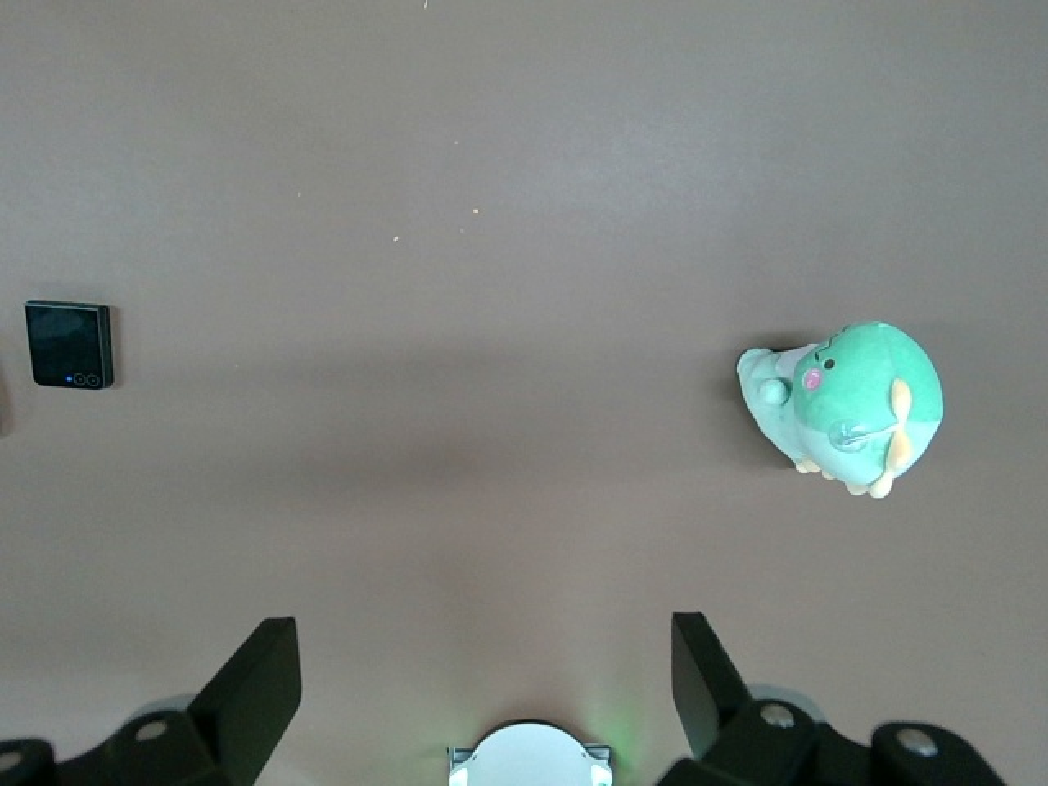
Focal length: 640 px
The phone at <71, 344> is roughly 79 mm across.
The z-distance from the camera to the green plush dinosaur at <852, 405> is 453 mm.
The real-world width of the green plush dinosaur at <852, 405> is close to 156 mm.
